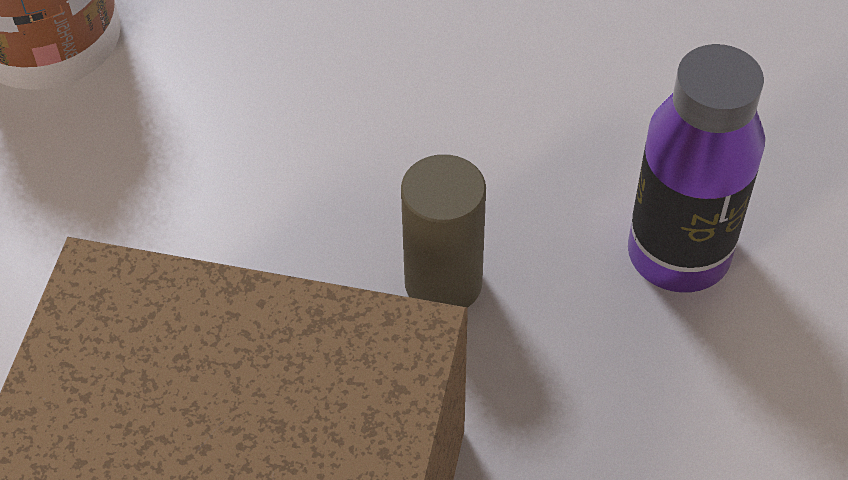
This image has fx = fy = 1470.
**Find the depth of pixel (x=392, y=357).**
470 mm

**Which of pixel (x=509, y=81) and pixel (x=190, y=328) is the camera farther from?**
Pixel (x=509, y=81)

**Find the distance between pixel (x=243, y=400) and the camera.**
462 mm

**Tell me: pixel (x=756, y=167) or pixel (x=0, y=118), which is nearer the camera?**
Pixel (x=756, y=167)

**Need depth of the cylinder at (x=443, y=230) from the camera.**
535 mm

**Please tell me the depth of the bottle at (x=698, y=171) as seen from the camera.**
526 mm

